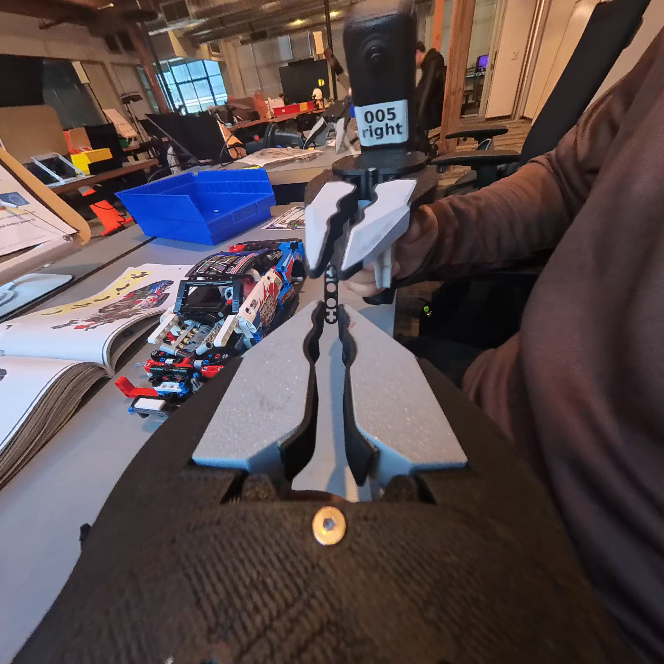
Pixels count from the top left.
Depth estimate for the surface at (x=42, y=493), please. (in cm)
Approx. 20.7 cm
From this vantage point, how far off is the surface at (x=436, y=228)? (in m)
Approx. 0.293 m
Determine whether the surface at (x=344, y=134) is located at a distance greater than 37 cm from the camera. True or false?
True
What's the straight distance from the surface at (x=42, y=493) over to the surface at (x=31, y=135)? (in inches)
Approx. 85.4 in
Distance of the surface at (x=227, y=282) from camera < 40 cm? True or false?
True
